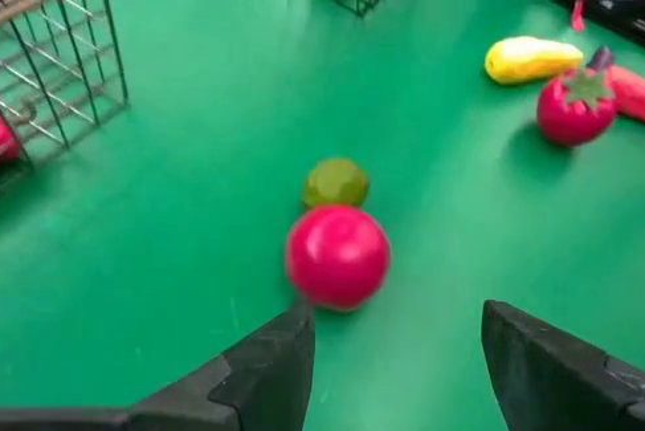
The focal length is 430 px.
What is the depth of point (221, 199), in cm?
31.9
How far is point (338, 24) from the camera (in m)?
0.447
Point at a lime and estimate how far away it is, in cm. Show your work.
Pixel: (334, 182)
Opposite edges: (304, 184), (369, 180)
Size in pixels = sqrt((369 - 304)**2 + (184 - 180)**2) = 65 px
Actual size ~ 4.8 cm
Depth = focal length * actual size / size in pixels = 430 * 4.8 / 65 = 31.8 cm
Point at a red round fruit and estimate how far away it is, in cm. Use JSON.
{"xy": [338, 256], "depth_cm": 25.2}
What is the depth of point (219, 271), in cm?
29.2
